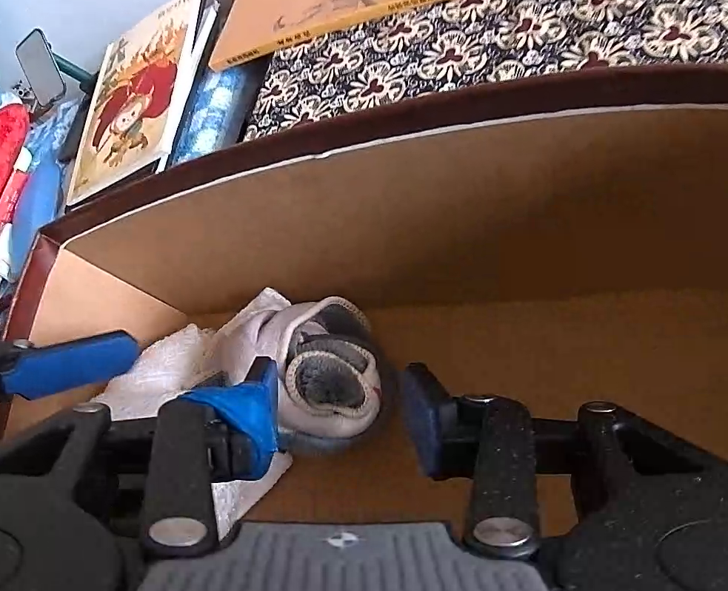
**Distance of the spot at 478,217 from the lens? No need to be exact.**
18 centimeters.

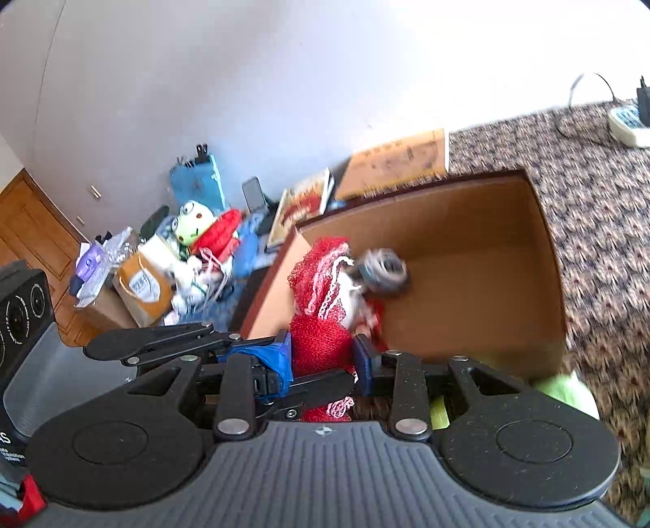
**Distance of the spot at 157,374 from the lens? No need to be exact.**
7 centimeters.

